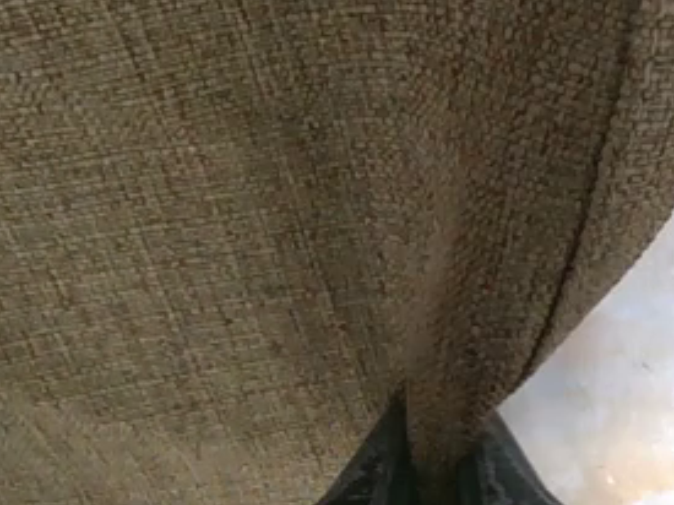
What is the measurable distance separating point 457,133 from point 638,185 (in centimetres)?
2.2

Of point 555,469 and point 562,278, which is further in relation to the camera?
point 555,469

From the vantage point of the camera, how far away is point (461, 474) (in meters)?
0.116

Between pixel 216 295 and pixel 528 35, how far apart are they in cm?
5.3

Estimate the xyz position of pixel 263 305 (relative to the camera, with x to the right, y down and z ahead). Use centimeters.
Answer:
(-0.9, 0.7, 13.8)

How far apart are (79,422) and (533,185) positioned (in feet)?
0.245

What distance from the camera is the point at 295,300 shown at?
13.7 centimetres

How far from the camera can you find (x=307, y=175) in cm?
12.5

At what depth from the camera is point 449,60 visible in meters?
0.113

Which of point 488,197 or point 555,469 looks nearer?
point 488,197

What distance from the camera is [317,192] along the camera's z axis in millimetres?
126

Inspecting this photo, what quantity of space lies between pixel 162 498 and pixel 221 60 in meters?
0.075

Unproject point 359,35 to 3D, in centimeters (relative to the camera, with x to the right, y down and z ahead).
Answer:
(0.3, -2.3, 11.3)

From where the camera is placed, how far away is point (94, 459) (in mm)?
159

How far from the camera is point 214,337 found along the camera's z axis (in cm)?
14.2

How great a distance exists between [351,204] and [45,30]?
38 millimetres

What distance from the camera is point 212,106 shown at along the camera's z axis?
0.121m

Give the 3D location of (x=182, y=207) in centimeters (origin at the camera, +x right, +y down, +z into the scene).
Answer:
(-1.8, -0.5, 12.9)

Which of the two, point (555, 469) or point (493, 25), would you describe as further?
point (555, 469)

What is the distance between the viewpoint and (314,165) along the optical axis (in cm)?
12.4

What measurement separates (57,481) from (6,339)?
0.094ft
